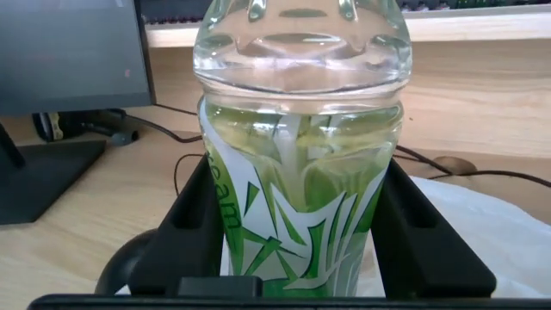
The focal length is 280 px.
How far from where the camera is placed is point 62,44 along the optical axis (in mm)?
287

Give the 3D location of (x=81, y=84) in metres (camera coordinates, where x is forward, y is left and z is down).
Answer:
(0.298, 0.205, -0.074)

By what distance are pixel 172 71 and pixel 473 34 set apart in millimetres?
368

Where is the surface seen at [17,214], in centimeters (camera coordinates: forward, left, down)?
(30.9, 28.1, 6.6)

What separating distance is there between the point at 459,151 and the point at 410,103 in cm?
9.4

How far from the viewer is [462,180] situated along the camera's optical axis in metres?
0.32

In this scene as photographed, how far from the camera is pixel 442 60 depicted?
1.063 ft

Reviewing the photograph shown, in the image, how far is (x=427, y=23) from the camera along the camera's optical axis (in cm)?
24.3

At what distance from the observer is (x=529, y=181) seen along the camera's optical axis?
0.31 metres

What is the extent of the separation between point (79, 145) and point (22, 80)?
0.484 ft

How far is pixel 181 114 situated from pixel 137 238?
26.6cm

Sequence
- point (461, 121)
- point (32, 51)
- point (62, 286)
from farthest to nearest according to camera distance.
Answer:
point (461, 121) > point (32, 51) > point (62, 286)

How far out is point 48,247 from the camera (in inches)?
10.91

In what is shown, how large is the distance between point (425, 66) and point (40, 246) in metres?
0.46

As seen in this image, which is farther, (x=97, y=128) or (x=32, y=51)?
(x=97, y=128)

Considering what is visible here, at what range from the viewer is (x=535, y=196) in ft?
0.95

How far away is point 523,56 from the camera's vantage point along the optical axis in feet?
1.00

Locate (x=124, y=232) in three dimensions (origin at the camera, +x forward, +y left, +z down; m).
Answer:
(0.287, 0.153, 0.080)

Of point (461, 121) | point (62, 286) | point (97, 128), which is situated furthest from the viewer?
point (97, 128)

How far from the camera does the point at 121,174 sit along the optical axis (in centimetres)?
37.9

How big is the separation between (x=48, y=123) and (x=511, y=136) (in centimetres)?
66.2

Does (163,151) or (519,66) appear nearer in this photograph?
(519,66)

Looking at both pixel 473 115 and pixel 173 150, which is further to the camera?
pixel 173 150
